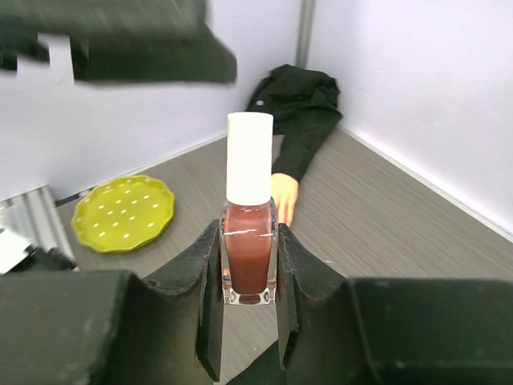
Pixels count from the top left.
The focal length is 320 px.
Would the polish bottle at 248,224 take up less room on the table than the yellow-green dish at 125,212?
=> yes
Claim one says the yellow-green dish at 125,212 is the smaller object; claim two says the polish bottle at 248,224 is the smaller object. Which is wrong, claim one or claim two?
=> claim one
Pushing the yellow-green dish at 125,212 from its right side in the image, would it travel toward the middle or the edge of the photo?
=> the edge
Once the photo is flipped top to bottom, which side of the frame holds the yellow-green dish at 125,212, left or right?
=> left
